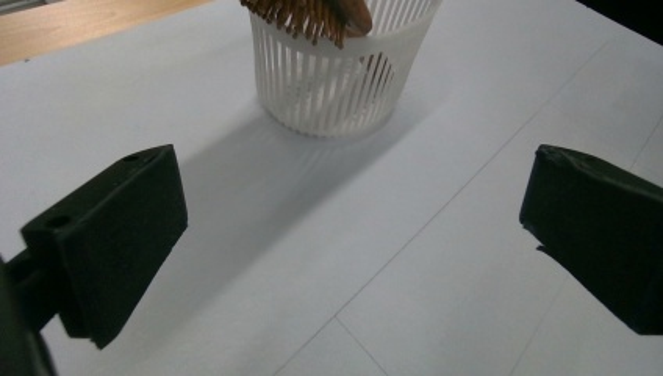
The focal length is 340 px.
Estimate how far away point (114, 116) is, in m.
0.247
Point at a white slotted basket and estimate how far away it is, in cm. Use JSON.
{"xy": [330, 90], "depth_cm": 22.0}
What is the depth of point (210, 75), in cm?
28.4
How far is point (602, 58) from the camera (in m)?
0.401
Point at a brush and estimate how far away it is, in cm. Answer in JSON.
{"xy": [332, 19], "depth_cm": 17.2}
